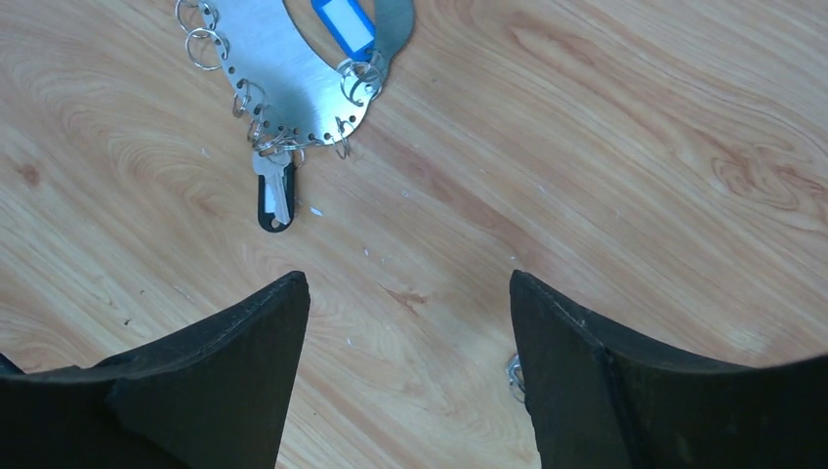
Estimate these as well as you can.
The forward offset of the blue tag from the gripper's fingertips along the approach axis is 0.154m.
I need to move sideways to line up with the blue tag, and the move is 0.027m left.
